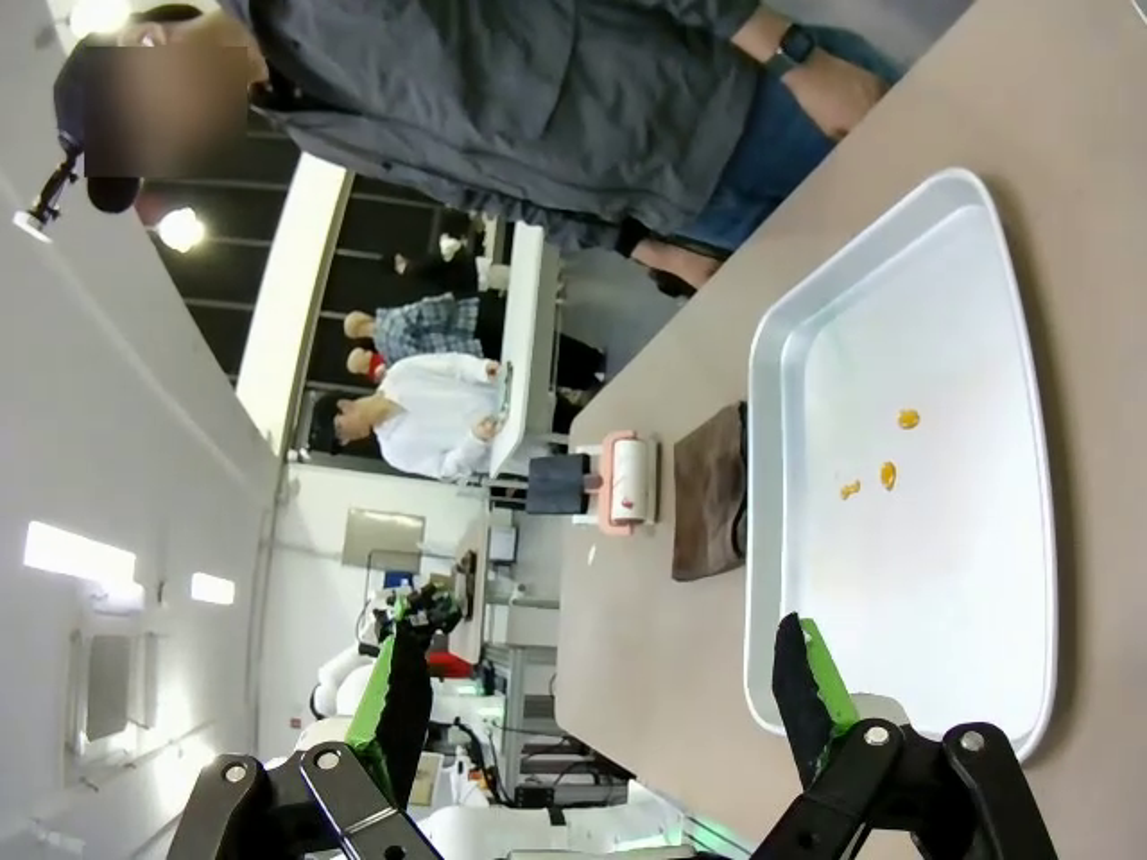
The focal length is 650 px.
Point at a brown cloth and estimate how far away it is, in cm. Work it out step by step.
Pixel: (710, 484)
Endpoints: (709, 576), (711, 418)
Size in pixels = √((711 - 709)² + (576 - 418)²) = 158 px
Real size ≈ 16.6 cm
Depth = focal length · real size / size in pixels = 650 · 16.6 / 158 = 68.3 cm
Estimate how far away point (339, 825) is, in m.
0.080
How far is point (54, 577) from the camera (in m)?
1.998
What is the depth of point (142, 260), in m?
2.632
